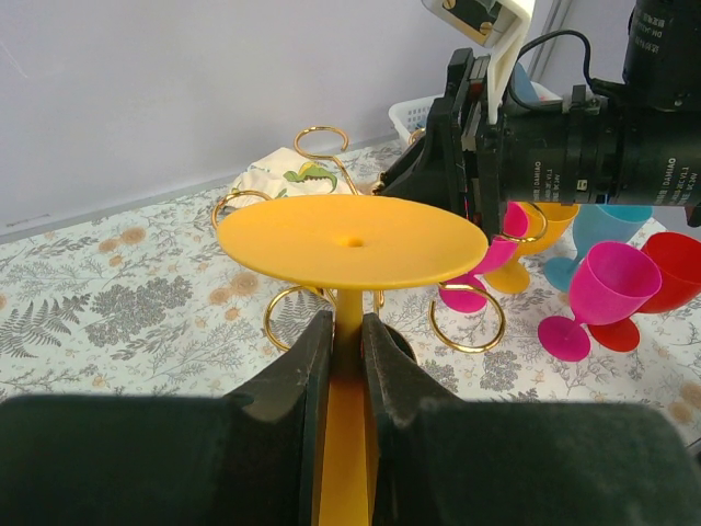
**How much distance separates the camera from the surface at (657, 185)?**
20.5 cm

**What's the camera depth reading for the surface at (650, 308)?**
53.1 cm

**need distance the surface at (184, 141) to the surface at (161, 231)**
16.0 cm

**For this image, is the surface at (328, 384) less than 16 cm away from the camera?**
yes

**Compute the depth of the surface at (536, 233) in camera coordinates.**
54.6 cm

**What distance is the surface at (161, 231) from the camera at?**
71.0 cm

**Between the surface at (536, 233) and the surface at (657, 185), how far is it?**
35.2 cm

**How far does the surface at (650, 308) sit from the surface at (595, 366)?**
11.0 cm

